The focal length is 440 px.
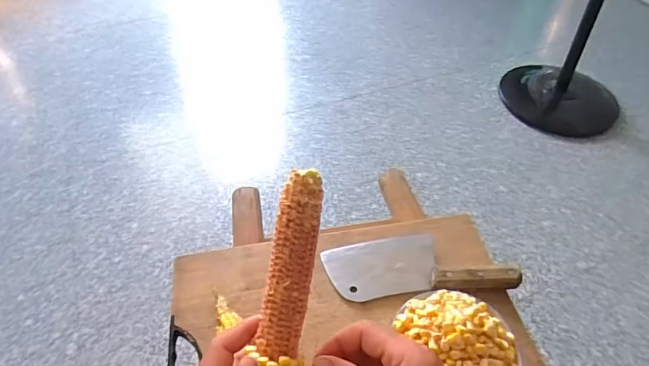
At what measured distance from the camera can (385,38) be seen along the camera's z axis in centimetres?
159.0

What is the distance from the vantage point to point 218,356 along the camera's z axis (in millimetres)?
320

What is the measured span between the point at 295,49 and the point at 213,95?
348 mm

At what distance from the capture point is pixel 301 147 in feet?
4.045

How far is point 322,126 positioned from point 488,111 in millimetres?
494

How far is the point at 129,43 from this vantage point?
62.77 inches

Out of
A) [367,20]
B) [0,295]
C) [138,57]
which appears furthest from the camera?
[367,20]

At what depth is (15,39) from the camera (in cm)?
161.8

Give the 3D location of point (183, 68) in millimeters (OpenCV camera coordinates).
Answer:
(-470, -380, 1473)

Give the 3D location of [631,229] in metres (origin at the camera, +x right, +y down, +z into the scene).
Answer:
(0.706, 0.107, 1.020)

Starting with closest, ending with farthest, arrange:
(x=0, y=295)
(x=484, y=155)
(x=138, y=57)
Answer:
(x=0, y=295), (x=484, y=155), (x=138, y=57)

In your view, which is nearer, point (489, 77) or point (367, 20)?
point (489, 77)

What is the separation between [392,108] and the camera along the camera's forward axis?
1.334 metres

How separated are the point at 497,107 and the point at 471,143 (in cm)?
18.8

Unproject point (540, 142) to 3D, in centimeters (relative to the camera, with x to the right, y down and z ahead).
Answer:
(59.5, -11.2, 121.8)

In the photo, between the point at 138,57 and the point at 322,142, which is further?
the point at 138,57

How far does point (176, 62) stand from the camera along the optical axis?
4.909 feet

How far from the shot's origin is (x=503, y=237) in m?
1.027

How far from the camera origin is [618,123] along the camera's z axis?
1249 millimetres

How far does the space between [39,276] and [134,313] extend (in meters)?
0.244

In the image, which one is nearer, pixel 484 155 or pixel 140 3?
pixel 484 155

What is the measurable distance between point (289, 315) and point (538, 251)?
844mm

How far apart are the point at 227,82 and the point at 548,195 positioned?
39.23 inches
